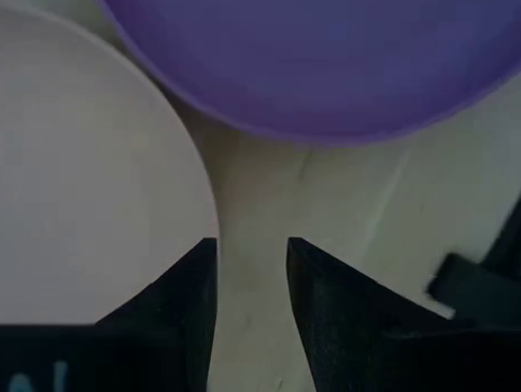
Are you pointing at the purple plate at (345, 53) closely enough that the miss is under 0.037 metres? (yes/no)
No

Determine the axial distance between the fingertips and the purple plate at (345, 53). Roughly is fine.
0.08 metres

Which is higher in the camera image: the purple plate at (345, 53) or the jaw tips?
The purple plate at (345, 53)

